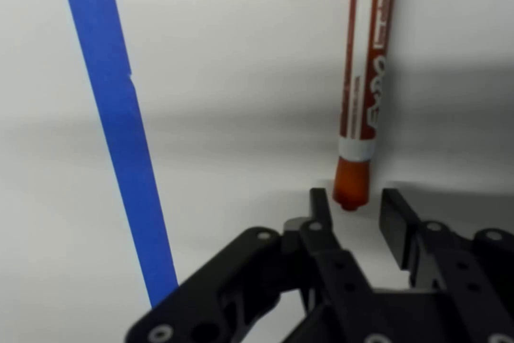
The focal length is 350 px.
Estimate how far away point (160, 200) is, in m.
0.204
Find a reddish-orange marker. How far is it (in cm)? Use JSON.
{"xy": [360, 95], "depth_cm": 14.7}
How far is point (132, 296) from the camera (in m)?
0.242
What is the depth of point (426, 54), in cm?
15.5
